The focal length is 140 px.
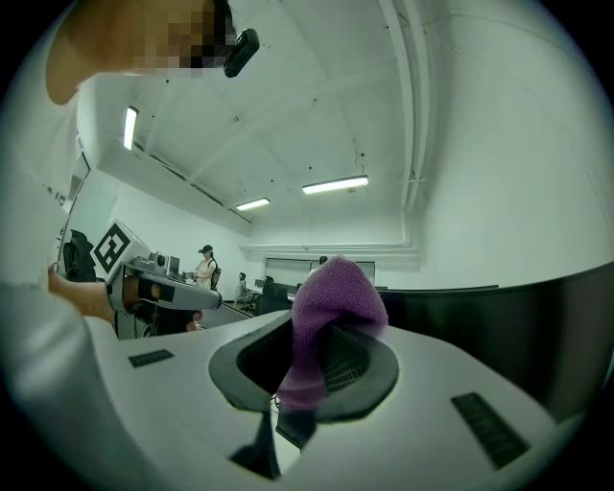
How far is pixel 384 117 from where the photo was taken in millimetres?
1564

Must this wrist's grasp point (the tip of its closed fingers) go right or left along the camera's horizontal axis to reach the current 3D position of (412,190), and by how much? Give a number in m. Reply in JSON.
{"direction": "right", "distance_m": 1.865}

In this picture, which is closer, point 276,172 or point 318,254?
point 276,172

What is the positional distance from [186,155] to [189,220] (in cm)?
182.2

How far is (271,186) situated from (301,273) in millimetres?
2670

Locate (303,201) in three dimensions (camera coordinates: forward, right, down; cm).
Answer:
(401.1, -10.1, -113.3)

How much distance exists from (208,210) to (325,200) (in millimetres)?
3690

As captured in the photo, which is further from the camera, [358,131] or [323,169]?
[323,169]

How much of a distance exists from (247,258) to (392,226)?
5000 mm

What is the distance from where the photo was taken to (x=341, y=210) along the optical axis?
12.509 feet

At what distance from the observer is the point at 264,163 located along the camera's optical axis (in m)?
2.87

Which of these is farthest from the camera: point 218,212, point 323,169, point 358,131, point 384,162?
point 218,212

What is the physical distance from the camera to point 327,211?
401.1 centimetres

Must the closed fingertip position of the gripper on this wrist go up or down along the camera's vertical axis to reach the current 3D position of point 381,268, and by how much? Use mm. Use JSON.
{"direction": "down", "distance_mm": 566}

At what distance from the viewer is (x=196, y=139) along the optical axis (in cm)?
213.8

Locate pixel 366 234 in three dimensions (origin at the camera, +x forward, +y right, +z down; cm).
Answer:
(334.3, 144.1, -17.7)

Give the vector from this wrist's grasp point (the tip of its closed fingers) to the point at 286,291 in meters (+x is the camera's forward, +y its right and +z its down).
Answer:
(1.321, -0.206, 0.451)

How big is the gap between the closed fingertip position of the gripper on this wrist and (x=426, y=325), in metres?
0.58

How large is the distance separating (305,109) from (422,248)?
3399 millimetres

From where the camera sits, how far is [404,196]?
7.707ft

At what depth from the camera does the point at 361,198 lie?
3.40 metres

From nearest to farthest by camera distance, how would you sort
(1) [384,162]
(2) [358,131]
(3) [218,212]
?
(2) [358,131] → (1) [384,162] → (3) [218,212]

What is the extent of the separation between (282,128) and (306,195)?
1879 millimetres

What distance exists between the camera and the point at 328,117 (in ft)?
5.79

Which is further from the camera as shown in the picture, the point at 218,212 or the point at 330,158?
the point at 218,212

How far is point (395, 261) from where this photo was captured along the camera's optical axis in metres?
3.04

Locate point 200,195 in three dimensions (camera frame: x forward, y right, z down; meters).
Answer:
(3.826, -3.360, -1.465)
